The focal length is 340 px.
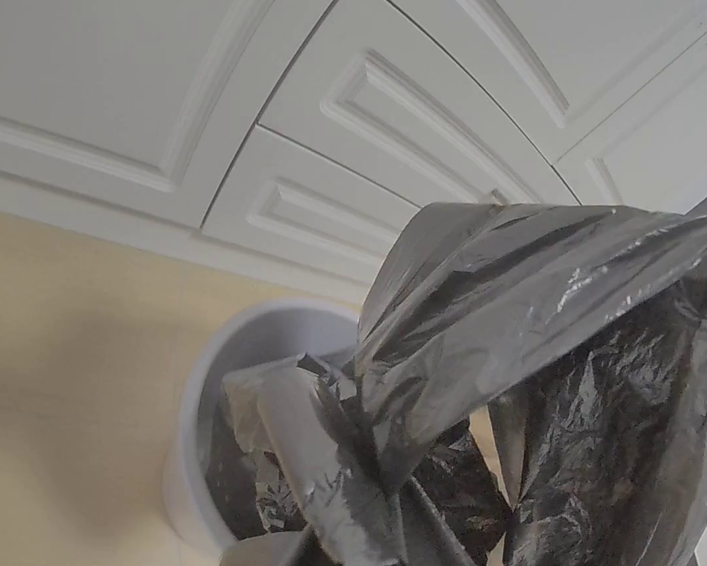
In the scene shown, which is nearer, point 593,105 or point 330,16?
point 330,16

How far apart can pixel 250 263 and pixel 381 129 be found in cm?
29.5

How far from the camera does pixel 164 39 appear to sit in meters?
0.26

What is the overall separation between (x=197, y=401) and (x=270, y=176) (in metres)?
0.31

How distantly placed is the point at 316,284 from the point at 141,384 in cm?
34.0

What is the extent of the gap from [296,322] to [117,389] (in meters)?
0.26

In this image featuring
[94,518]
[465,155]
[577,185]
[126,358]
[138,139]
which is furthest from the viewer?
[577,185]

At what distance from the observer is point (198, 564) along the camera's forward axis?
0.28 m

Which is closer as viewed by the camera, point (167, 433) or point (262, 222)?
point (167, 433)

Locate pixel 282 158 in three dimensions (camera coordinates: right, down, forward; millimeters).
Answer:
(-86, -149, 396)

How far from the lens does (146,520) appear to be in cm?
28.2

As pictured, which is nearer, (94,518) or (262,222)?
(94,518)

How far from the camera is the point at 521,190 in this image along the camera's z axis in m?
0.51

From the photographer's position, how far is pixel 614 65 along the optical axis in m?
0.34

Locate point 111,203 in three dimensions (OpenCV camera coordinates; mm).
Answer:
(-318, -107, 394)

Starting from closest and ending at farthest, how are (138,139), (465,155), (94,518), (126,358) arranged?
(94,518) → (138,139) → (126,358) → (465,155)

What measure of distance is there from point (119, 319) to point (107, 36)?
325 mm

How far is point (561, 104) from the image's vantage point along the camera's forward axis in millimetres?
391

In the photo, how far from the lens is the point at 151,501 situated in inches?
11.71

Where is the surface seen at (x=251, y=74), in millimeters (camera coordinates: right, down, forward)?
(-104, -209, 310)

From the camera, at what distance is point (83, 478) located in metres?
0.27

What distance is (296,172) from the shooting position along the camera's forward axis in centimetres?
41.7

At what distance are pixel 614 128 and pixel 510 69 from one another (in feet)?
0.80
